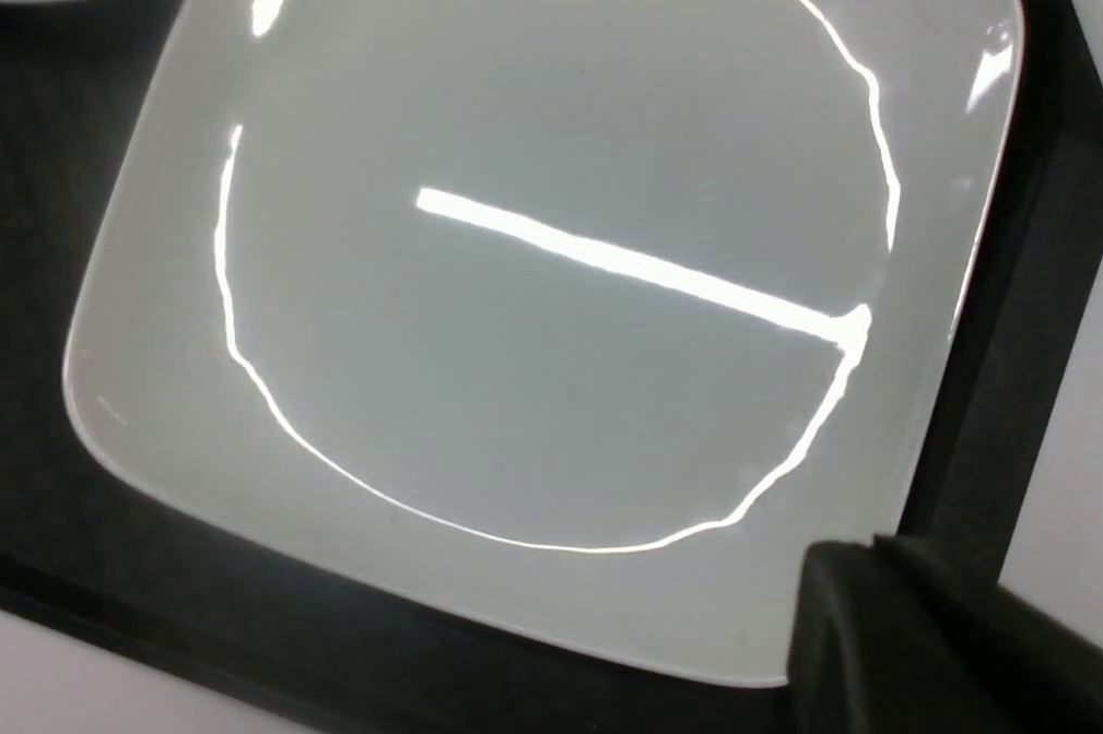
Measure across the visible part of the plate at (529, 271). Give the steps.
Actual size: about 26.0 cm
Edge pixels: (138, 125), (949, 346)
Size in the image = sqrt((949 - 138)^2 + (346 - 125)^2) = 841 px
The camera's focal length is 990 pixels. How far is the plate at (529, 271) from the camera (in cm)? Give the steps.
Depth = focal length * actual size / size in the image = 990 * 26.0 / 841 = 30.6 cm
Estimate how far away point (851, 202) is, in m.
0.319
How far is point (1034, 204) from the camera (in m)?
0.315
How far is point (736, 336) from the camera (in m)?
0.312
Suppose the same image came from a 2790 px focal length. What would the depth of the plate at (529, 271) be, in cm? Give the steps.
Depth = focal length * actual size / size in the image = 2790 * 26.0 / 841 = 86.3 cm
